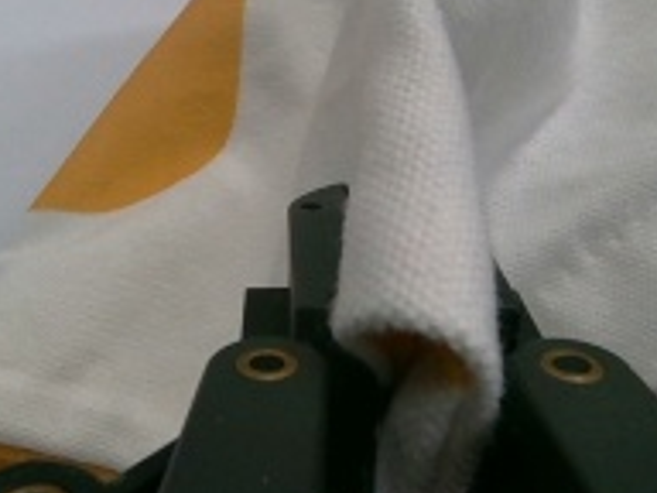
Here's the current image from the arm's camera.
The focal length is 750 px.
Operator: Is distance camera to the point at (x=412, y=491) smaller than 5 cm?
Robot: nope
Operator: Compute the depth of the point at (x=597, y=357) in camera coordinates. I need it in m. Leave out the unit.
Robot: 0.078
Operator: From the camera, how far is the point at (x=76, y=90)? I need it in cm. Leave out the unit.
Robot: 30.3
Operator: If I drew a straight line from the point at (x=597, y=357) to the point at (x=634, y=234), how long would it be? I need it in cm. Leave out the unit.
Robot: 6.4
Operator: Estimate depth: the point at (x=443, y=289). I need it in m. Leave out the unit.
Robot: 0.077
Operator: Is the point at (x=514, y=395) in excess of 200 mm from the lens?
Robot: nope
